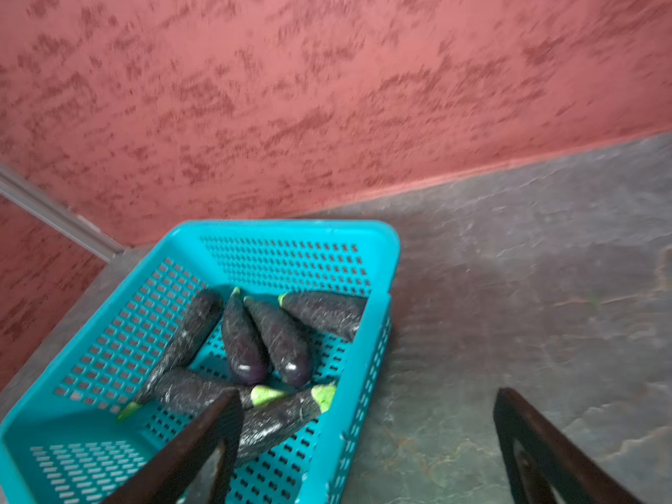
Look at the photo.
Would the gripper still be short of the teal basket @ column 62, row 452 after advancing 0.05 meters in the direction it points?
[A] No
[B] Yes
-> B
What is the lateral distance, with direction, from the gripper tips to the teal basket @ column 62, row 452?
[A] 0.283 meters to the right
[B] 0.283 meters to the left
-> B
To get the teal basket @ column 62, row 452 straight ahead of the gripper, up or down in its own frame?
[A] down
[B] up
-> A
